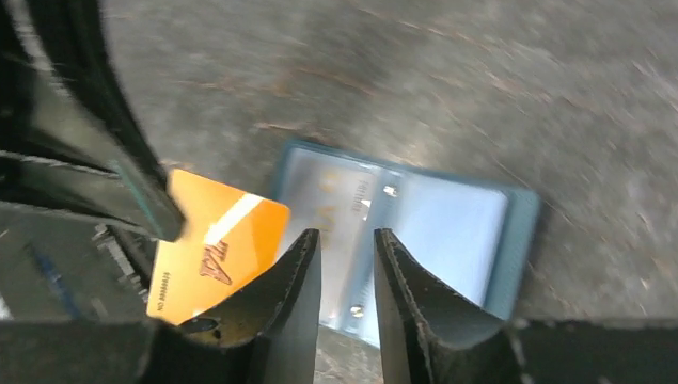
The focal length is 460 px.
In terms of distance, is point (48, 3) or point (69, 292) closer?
point (48, 3)

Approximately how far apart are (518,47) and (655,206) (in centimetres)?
10.8

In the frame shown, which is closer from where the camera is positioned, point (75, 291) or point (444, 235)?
point (444, 235)

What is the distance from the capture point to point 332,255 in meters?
0.268

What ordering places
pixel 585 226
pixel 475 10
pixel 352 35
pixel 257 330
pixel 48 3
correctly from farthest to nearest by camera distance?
pixel 352 35 > pixel 475 10 > pixel 585 226 > pixel 48 3 > pixel 257 330

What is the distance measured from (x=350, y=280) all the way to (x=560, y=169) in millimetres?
127

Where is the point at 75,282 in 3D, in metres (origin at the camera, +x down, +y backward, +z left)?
(0.069, -0.357, 0.202)

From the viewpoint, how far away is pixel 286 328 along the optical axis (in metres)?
0.079

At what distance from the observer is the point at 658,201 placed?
0.711 feet

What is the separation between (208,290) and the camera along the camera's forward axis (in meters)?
0.214

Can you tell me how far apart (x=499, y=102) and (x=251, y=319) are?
0.703ft

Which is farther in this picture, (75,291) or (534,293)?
(75,291)

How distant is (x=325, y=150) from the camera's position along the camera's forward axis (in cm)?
28.6

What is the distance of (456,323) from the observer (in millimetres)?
74

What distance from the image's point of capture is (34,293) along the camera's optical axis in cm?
37.0

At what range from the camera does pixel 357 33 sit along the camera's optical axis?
0.291 meters

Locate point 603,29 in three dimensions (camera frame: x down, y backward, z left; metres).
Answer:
(-0.085, -0.235, -0.139)

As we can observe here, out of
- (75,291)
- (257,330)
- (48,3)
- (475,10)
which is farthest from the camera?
(75,291)

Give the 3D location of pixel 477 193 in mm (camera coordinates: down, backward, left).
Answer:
(1, -241, -73)

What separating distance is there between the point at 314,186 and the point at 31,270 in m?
0.259

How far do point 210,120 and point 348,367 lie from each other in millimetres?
190

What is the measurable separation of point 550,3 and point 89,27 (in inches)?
8.99

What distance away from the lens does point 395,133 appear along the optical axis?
0.895ft
